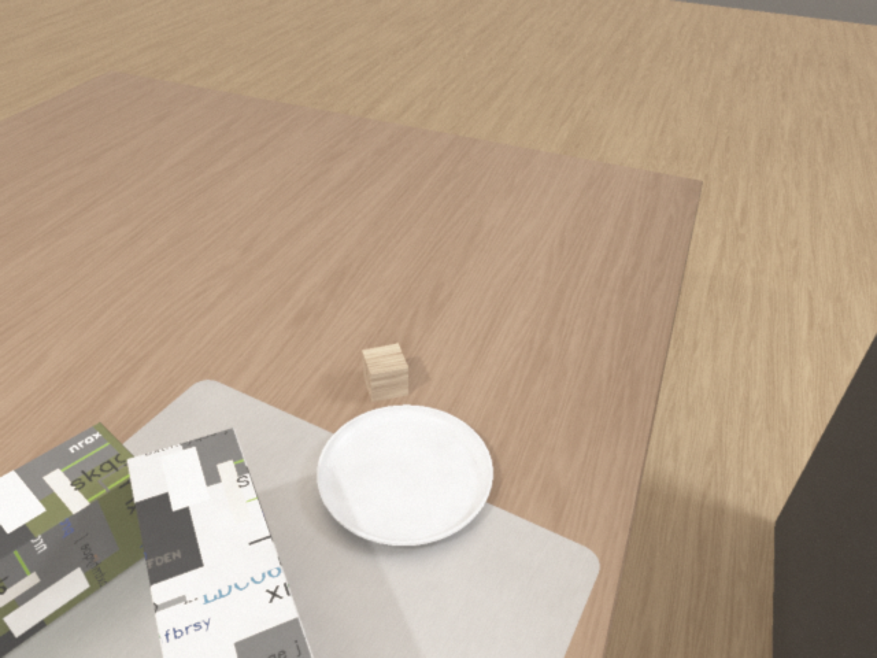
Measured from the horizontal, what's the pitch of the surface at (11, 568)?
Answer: 90 deg.
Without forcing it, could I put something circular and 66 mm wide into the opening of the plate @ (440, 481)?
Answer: Yes.
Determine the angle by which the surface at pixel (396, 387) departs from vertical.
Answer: 0 deg.
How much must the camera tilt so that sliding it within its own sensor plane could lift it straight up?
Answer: 39 deg.
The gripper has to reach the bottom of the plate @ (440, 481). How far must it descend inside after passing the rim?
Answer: 10 mm.
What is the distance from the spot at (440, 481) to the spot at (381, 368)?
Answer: 118 mm.
